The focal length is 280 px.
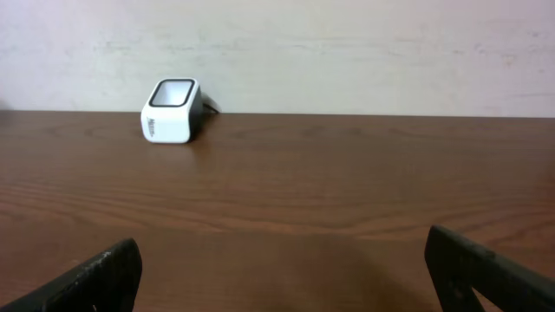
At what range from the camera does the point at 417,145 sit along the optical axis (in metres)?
0.473

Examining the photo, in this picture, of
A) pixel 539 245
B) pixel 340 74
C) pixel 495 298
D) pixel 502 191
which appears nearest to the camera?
pixel 495 298

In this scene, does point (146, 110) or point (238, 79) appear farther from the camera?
point (238, 79)

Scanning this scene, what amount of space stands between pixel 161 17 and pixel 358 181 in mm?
460

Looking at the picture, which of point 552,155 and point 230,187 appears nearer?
point 230,187

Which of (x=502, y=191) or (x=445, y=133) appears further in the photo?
(x=445, y=133)

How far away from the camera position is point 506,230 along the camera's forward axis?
308 millimetres

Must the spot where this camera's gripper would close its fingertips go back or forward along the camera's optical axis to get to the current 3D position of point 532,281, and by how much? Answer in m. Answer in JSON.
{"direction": "back", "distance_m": 0.035}

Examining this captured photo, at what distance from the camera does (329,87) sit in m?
0.560

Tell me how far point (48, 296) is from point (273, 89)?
540 millimetres

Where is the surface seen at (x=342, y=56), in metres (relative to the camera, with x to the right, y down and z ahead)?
(0.128, -0.184, 0.527)

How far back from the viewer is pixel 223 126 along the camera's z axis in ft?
1.817

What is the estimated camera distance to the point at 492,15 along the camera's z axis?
467mm

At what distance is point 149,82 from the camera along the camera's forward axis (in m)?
0.593

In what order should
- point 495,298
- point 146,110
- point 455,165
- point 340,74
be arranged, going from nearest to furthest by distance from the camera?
point 495,298
point 455,165
point 146,110
point 340,74

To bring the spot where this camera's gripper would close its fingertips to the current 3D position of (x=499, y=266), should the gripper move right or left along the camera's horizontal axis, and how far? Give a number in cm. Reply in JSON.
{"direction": "right", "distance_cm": 5.3}

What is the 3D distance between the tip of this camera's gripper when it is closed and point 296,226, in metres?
0.234

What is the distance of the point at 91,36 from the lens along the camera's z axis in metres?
0.555

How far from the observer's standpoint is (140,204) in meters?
0.363

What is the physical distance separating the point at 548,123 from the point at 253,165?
22.46 inches

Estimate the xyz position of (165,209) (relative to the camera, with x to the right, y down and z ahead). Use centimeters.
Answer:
(-13.9, 6.9, 35.5)

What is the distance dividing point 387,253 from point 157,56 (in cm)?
53.6

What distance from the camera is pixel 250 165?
43.5 centimetres

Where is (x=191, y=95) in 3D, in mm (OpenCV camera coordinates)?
(-149, -105, 500)

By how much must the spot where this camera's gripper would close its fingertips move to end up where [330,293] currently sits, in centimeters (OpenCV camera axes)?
(5.0, 9.0, 15.7)

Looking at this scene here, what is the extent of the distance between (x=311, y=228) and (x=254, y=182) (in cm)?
11.4

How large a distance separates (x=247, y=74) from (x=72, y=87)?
399 millimetres
